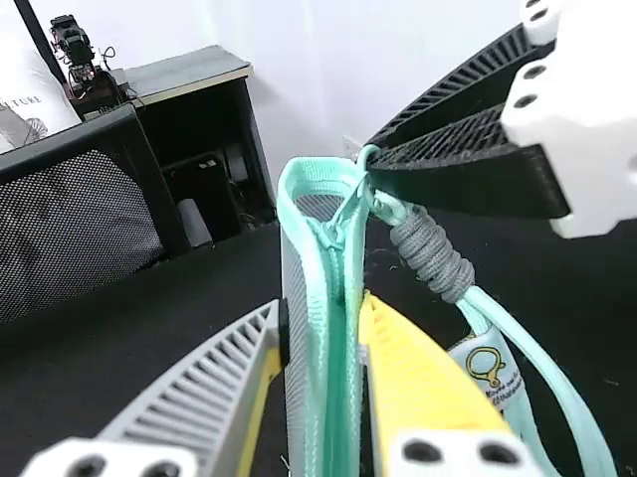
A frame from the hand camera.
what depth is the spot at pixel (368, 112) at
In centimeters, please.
around 177.1 cm
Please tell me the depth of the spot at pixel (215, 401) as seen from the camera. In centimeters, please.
around 8.8 cm
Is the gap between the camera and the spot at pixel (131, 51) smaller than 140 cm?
no
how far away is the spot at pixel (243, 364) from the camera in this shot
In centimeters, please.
around 9.9 cm
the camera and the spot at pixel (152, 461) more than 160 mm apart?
no
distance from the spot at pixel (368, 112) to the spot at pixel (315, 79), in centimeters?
around 34.2 cm
